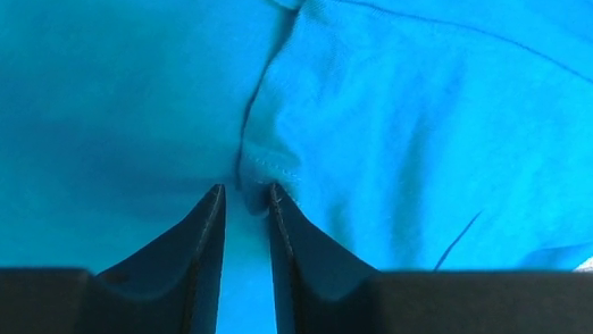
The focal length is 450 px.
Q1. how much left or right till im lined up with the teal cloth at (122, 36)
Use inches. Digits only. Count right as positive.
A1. -1.3

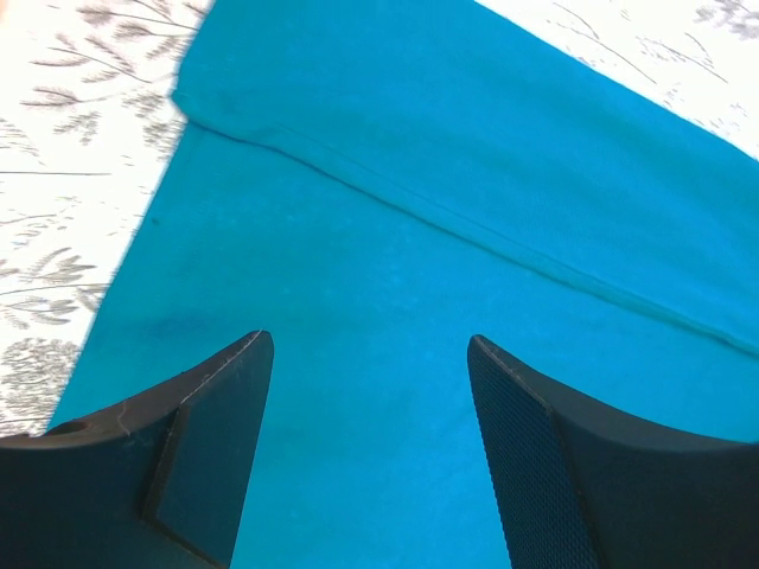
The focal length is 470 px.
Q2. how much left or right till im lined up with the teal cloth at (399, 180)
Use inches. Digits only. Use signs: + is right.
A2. 0.6

